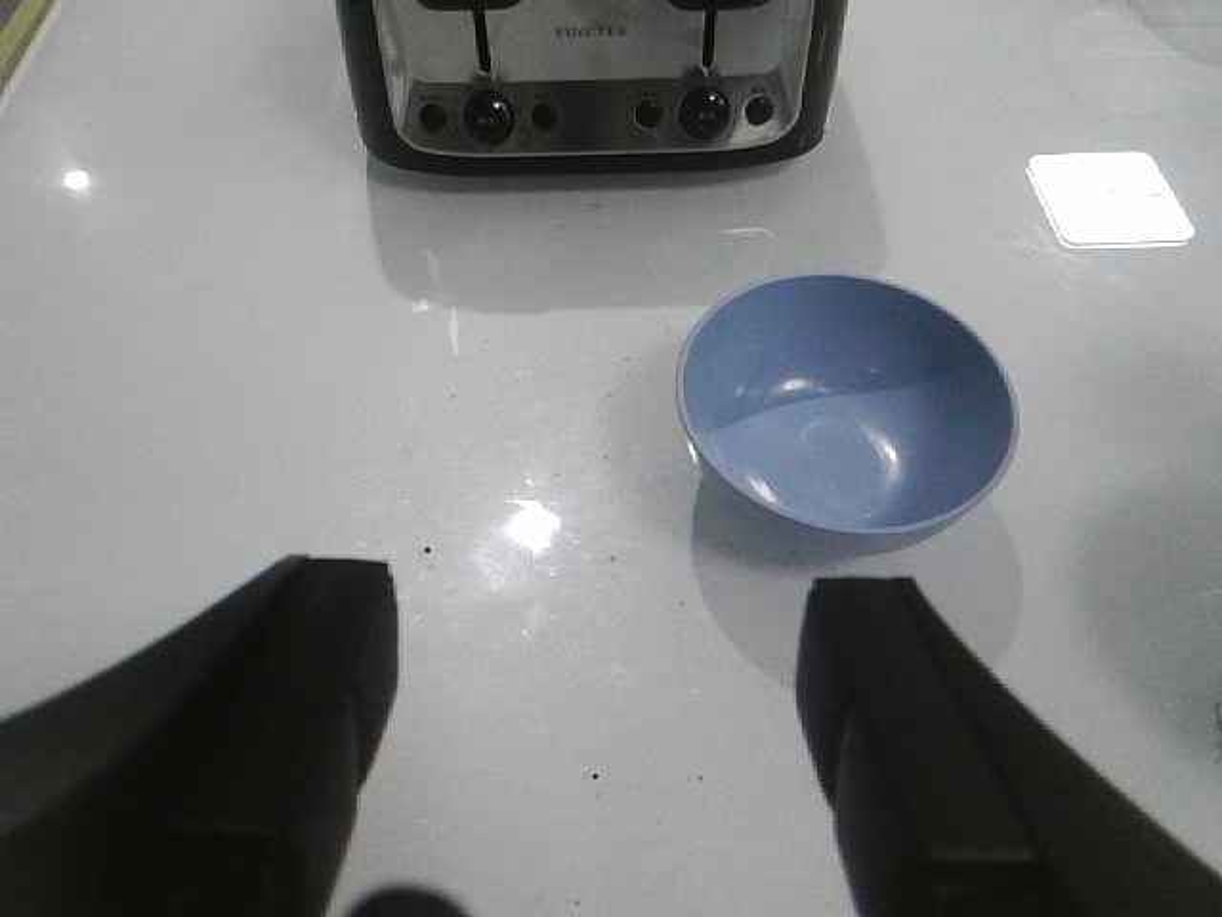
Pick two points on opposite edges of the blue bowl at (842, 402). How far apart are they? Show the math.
True span ~ 13.3 cm
Edge pixels: (685, 351), (1009, 459)
Apparent span = sqrt((1009 - 685)**2 + (459 - 351)**2) = 342 px
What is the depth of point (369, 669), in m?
0.100
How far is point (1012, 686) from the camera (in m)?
0.358
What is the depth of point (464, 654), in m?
0.365
